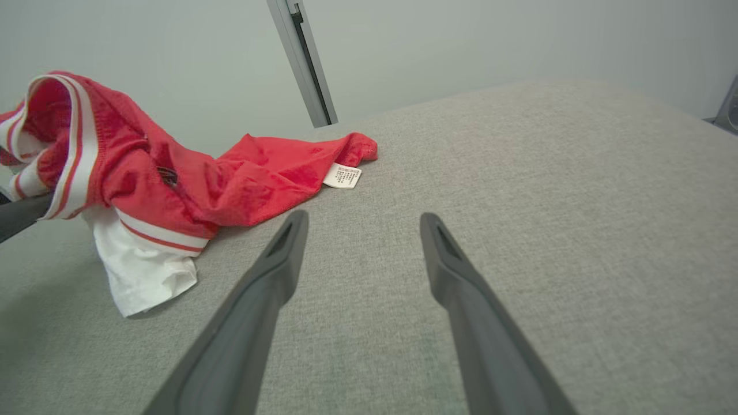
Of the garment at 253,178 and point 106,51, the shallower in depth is the garment at 253,178.
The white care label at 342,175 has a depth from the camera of 26.1 cm.
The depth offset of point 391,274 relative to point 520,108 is -13.5 cm.
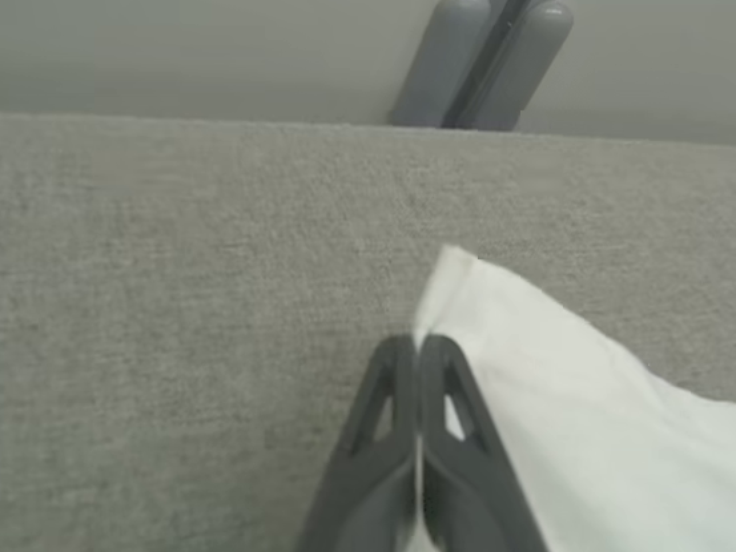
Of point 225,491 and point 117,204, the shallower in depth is point 225,491.
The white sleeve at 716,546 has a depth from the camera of 13.6 cm.
